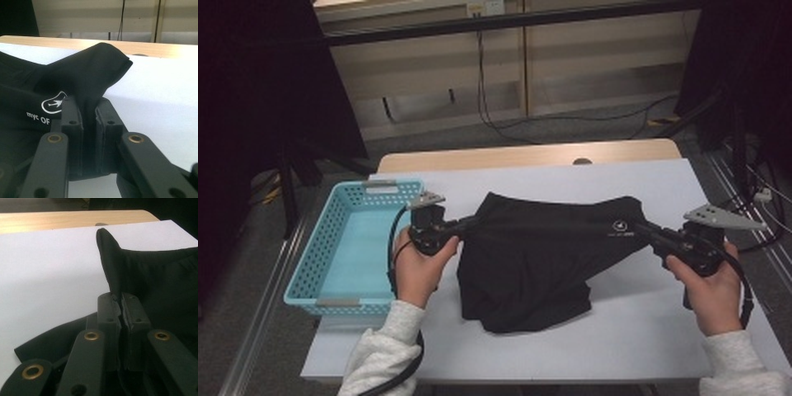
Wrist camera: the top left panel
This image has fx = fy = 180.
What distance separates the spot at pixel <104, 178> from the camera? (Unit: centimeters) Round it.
20 cm
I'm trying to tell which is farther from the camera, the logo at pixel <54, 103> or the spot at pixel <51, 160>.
the logo at pixel <54, 103>
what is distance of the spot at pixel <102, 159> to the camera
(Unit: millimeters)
83 mm
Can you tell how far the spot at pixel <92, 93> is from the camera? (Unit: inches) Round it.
4 in
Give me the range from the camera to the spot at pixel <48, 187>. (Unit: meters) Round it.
0.05 m
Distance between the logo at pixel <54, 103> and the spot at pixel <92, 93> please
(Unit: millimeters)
58 mm
